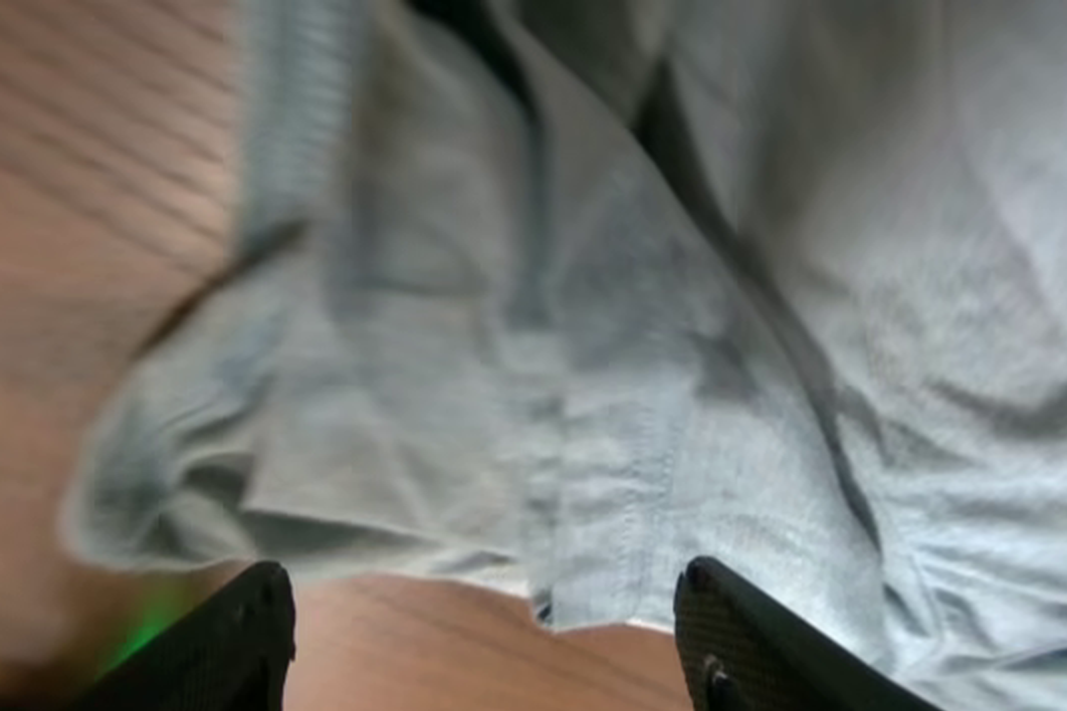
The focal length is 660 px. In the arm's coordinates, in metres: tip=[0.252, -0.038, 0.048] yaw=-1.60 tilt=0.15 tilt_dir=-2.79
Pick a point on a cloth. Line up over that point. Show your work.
Cloth: at (666, 304)
Spot straight below the gripper: (467, 369)
Gap right in the picture ≈ 0.041 m
Gap up in the picture ≈ 0.016 m
Picture right, in the arm's axes = (cos(yaw), sin(yaw)) = (cos(-1.60), sin(-1.60)) = (-0.029, -1.000)
Picture up, in the arm's axes = (-sin(yaw), cos(yaw)) = (1.000, -0.029)
Move = gap right · picture right + gap up · picture up = 0.041 · (-0.029, -1.000) + 0.016 · (1.000, -0.029) = (0.015, -0.041) m
Target = tip + move = (0.252, -0.038) + (0.015, -0.041) = (0.267, -0.079) m
Length of the move = √(0.015² + (-0.041)²) = 0.044 m
Already lined up (within 0.02 m)? 0.044 ≥ 0.02, so no
